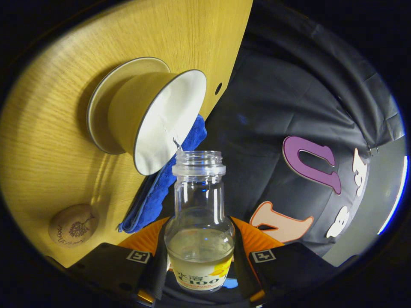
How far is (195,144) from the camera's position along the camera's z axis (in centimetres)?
40.0

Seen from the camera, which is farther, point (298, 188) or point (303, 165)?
point (298, 188)

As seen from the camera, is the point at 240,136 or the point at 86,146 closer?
the point at 86,146

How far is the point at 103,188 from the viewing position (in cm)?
15.4

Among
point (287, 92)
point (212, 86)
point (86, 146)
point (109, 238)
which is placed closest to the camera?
point (86, 146)

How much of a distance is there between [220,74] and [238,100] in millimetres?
198

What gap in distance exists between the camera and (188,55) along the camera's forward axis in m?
0.168

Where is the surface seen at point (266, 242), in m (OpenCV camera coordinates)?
(0.047, 0.076, 0.076)

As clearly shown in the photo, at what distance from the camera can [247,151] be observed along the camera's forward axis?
520 mm

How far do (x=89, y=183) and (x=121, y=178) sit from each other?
0.239ft

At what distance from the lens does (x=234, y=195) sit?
1.555 feet

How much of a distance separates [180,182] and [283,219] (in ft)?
1.761

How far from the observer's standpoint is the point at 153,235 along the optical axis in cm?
8.9

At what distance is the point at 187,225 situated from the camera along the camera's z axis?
9.3 cm

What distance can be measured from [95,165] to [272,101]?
617 mm

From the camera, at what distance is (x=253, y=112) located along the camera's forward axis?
0.533m

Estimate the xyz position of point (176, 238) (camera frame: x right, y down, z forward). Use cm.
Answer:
(-2.3, 7.6, 8.7)

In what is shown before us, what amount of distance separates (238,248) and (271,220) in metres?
0.472

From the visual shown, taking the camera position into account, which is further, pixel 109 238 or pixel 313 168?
pixel 313 168

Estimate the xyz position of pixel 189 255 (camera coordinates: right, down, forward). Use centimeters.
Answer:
(-1.2, 8.8, 7.6)

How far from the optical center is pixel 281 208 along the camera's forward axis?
441mm

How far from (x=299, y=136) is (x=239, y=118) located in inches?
11.22

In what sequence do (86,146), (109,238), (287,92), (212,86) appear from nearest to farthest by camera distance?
1. (86,146)
2. (109,238)
3. (212,86)
4. (287,92)
